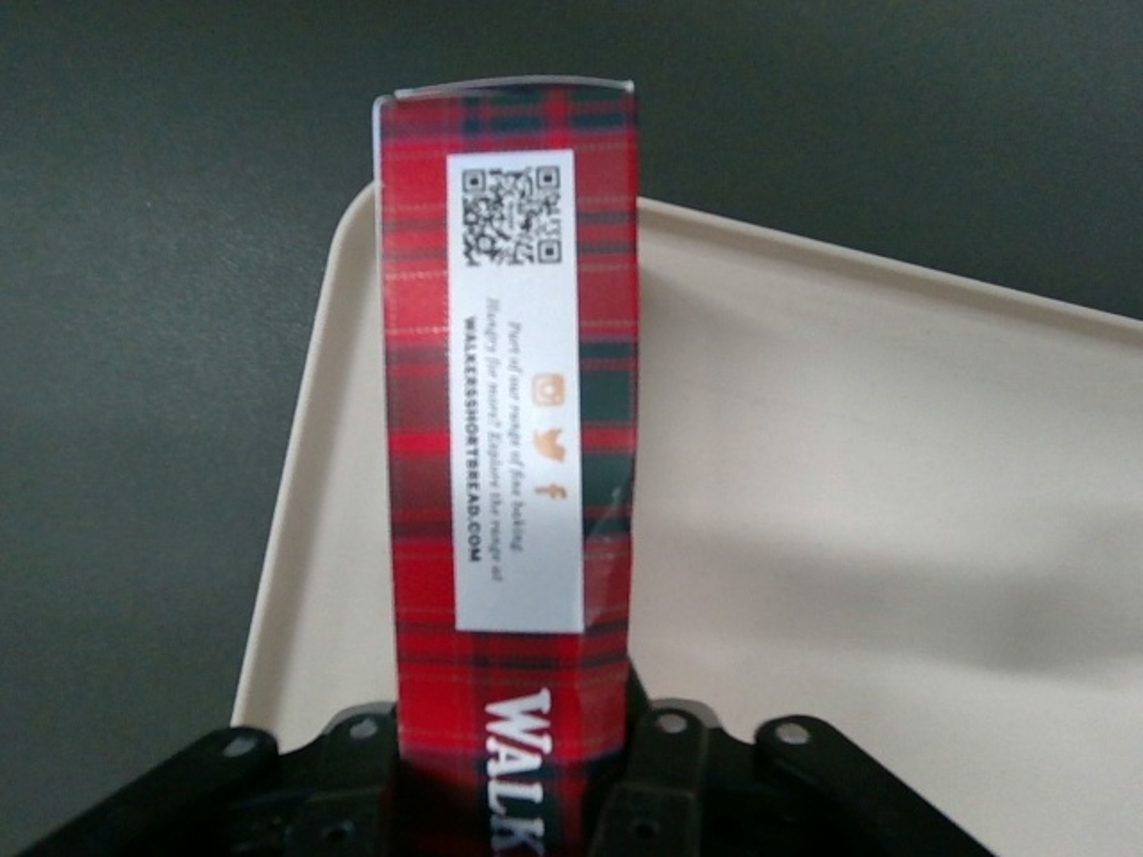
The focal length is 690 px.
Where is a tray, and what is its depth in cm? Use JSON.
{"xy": [859, 536], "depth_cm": 22.0}
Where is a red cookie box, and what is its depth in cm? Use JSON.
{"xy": [513, 447], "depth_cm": 10.2}
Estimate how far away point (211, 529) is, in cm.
20.6
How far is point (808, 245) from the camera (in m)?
0.213
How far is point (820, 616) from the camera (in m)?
0.219
